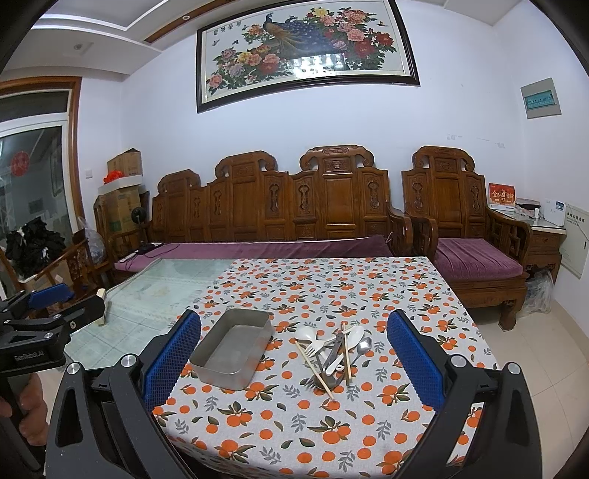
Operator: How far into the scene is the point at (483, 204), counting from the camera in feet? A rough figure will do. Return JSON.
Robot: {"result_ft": 4}
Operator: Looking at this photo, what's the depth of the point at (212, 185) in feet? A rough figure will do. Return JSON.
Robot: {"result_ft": 6}
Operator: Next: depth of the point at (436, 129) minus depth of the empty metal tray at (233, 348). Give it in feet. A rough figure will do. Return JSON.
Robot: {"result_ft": 3}
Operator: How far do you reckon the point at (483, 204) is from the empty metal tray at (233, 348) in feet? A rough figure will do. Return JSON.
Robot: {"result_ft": 6}
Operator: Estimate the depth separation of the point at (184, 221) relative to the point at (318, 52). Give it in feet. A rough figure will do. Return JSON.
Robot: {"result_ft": 2}
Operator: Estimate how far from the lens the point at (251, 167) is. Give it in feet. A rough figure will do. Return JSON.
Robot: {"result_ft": 5}
